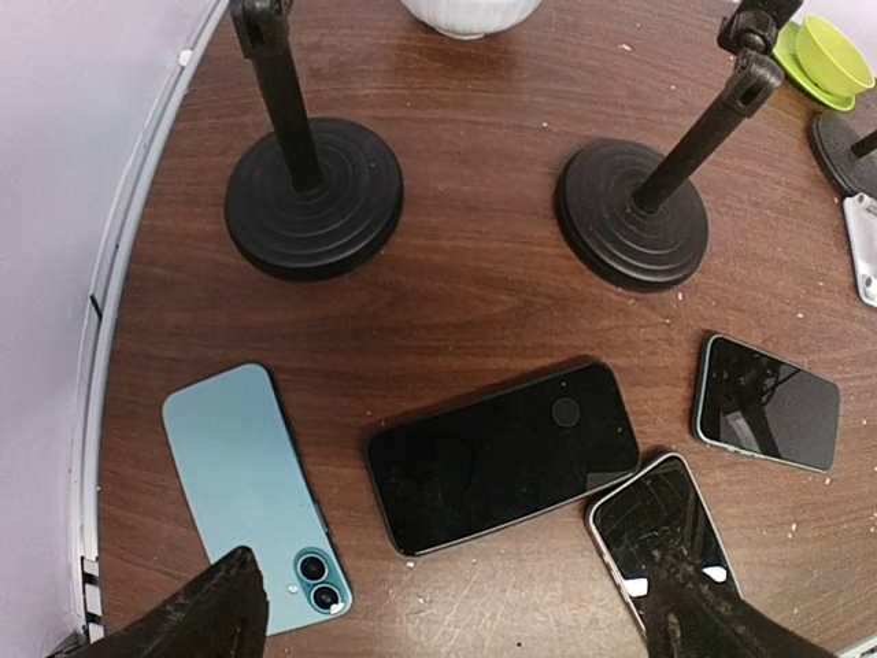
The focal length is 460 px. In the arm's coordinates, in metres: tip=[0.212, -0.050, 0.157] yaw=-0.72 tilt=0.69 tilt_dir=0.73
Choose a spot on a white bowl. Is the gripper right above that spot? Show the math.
White bowl: pixel (461, 19)
Going straight down, the gripper lands at: (427, 513)
Offset right in the picture ≈ 0.013 m
Offset up in the picture ≈ 0.312 m
Picture right, in the arm's axes = (cos(yaw), sin(yaw)) = (cos(-0.72), sin(-0.72)) = (0.752, -0.659)
Picture up, in the arm's axes = (-sin(yaw), cos(yaw)) = (0.659, 0.752)
Move = offset right · picture right + offset up · picture up = 0.013 · (0.752, -0.659) + 0.312 · (0.659, 0.752) = (0.215, 0.226) m
New position = tip + move = (0.212, -0.050) + (0.215, 0.226) = (0.427, 0.176) m
Distance to move = √(0.215² + 0.226²) = 0.312 m
Lined up (within 0.02 m)? 0.312 ≥ 0.02, so no
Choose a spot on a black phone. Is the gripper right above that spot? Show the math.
Black phone: pixel (765, 407)
Going straight down, the gripper lands at: (427, 513)
Offset right in the picture ≈ 0.227 m
Offset up in the picture ≈ 0.052 m
Picture right, in the arm's axes = (cos(yaw), sin(yaw)) = (cos(-0.72), sin(-0.72)) = (0.752, -0.659)
Picture up, in the arm's axes = (-sin(yaw), cos(yaw)) = (0.659, 0.752)
Move = offset right · picture right + offset up · picture up = 0.227 · (0.752, -0.659) + 0.052 · (0.659, 0.752) = (0.205, -0.110) m
New position = tip + move = (0.212, -0.050) + (0.205, -0.110) = (0.417, -0.160) m
Distance to move = √(0.205² + (-0.110)²) = 0.233 m
Lined up (within 0.02 m)? 0.233 ≥ 0.02, so no
